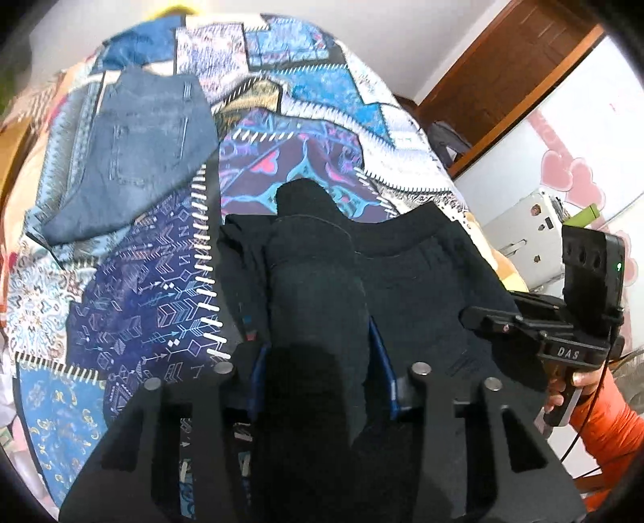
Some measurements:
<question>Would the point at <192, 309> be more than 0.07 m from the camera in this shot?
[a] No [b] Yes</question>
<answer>b</answer>
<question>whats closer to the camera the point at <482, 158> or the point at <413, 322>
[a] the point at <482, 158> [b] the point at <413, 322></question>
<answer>b</answer>
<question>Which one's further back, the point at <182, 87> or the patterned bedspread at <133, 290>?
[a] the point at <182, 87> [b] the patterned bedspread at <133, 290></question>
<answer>a</answer>
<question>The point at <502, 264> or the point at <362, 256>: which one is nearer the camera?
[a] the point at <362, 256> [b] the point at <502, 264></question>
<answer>a</answer>
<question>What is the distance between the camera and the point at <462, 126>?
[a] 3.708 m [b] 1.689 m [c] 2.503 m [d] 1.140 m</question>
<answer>b</answer>
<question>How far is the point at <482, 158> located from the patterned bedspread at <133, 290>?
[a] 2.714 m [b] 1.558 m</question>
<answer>b</answer>
